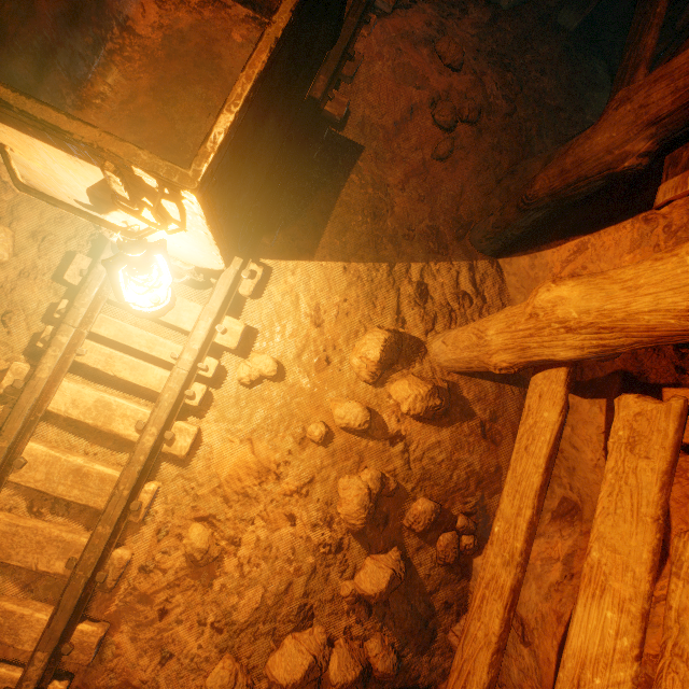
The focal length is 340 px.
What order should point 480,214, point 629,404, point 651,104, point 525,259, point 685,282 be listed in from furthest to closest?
point 480,214 → point 525,259 → point 651,104 → point 629,404 → point 685,282

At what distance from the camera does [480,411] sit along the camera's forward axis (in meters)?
2.64

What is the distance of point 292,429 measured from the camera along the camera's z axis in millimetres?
2553

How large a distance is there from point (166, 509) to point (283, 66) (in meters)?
2.50

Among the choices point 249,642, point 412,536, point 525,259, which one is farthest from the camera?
point 525,259

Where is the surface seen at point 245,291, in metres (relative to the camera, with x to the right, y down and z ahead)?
(-0.70, -0.38, 2.45)

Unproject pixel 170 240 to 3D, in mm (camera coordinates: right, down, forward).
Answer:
(-823, -492, 1630)

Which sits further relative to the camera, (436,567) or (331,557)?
(436,567)

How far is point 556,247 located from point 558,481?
5.71 ft

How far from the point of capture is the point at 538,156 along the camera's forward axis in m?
2.94

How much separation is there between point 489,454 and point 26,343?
11.0 ft

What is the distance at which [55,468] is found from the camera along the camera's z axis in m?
2.10

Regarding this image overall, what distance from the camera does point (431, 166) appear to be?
121 inches

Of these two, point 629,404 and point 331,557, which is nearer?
point 629,404

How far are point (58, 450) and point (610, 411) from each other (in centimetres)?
342

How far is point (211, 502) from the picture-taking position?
2309 mm

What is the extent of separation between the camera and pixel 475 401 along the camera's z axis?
8.71 ft

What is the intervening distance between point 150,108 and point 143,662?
317 centimetres

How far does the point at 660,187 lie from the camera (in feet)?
5.50

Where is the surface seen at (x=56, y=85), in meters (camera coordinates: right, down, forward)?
(-1.28, -1.15, 1.54)

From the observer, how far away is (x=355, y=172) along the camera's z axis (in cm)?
279

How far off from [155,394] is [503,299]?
284 cm

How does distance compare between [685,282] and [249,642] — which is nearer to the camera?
[685,282]
